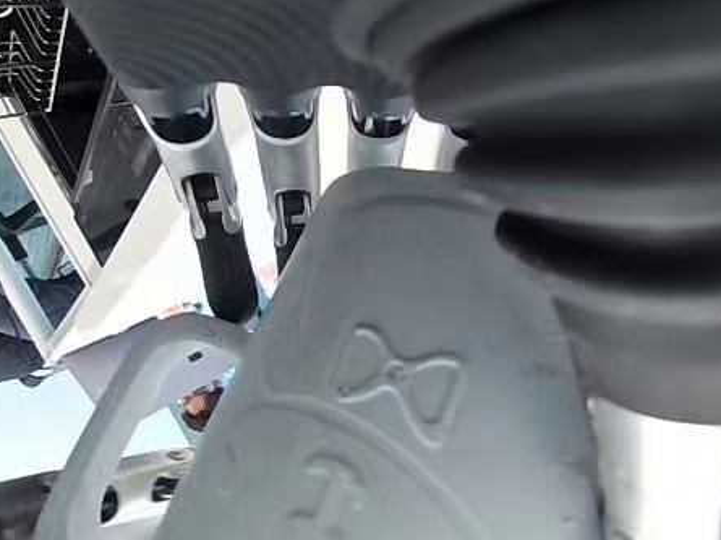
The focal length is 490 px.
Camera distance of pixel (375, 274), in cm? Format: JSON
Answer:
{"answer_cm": 8.1}
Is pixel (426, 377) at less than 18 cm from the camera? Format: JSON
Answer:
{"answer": true}
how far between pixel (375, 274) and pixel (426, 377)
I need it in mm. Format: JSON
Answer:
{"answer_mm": 19}
